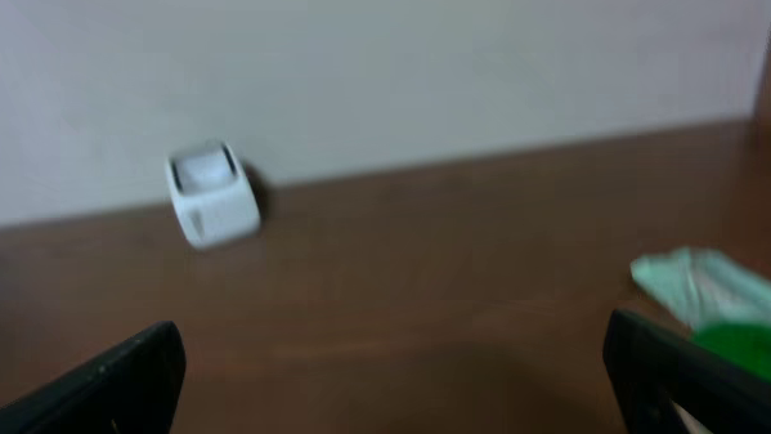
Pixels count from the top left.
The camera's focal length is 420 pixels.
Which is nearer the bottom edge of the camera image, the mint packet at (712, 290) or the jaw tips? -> the jaw tips
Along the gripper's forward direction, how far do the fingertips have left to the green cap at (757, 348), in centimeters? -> 7.6
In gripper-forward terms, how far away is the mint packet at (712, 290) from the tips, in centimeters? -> 17.0
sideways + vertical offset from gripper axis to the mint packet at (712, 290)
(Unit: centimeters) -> 23.0 right; 10.8 down
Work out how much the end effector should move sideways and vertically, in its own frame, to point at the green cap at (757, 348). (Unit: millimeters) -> 172 right; 71 down
